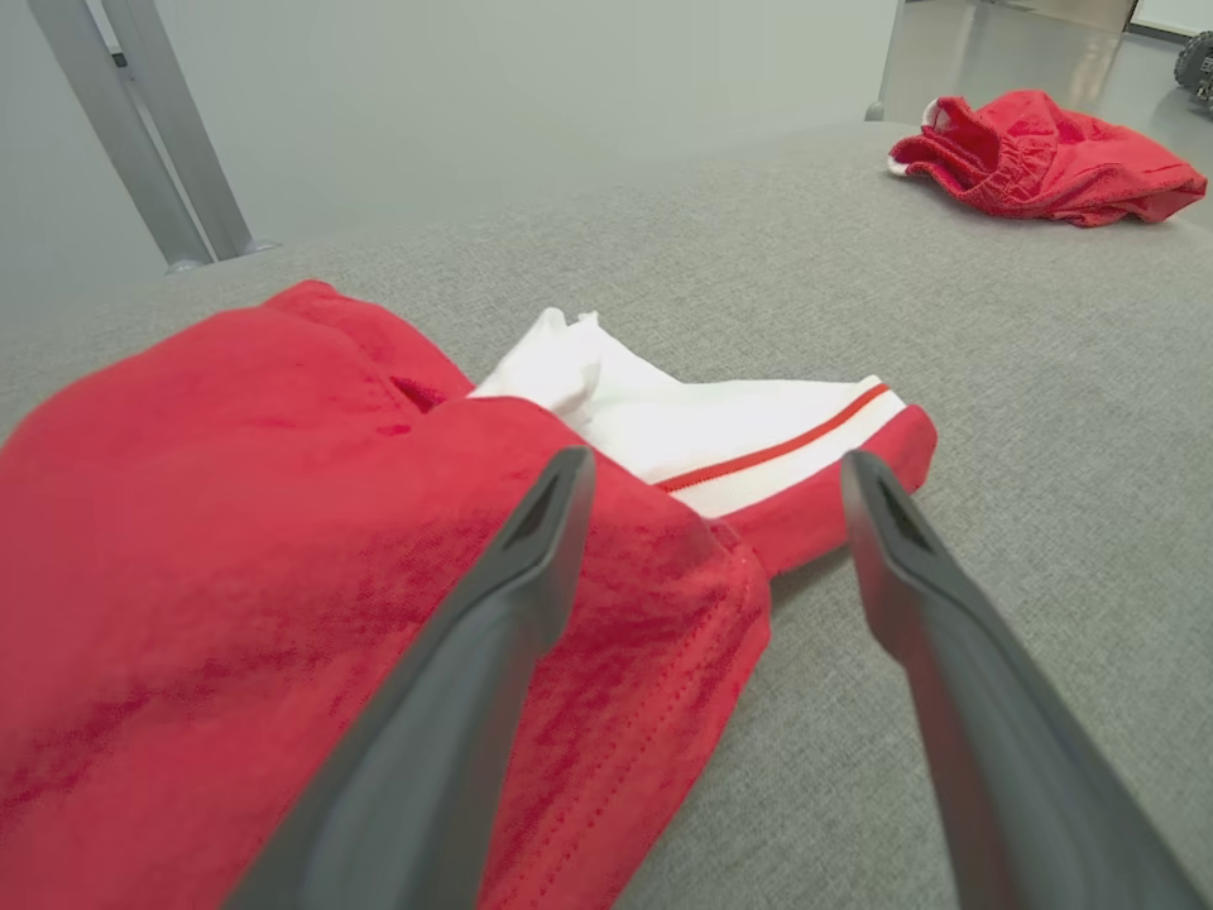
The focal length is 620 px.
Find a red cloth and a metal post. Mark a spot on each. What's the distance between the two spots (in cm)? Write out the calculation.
Red cloth: pixel (1022, 156), depth ≈ 37.0 cm
Metal post: pixel (101, 111), depth ≈ 47.3 cm
Difference across the image ≈ 68.7 cm
Depth difference = 47.3 - 37.0 = 10.3 cm
Total distance = sqrt(difference across the image^2 + depth difference^2) = sqrt(68.7^2 + 10.3^2) = 69.5 cm
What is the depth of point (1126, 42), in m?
3.06
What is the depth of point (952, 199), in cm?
41.0
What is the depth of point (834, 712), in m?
0.16
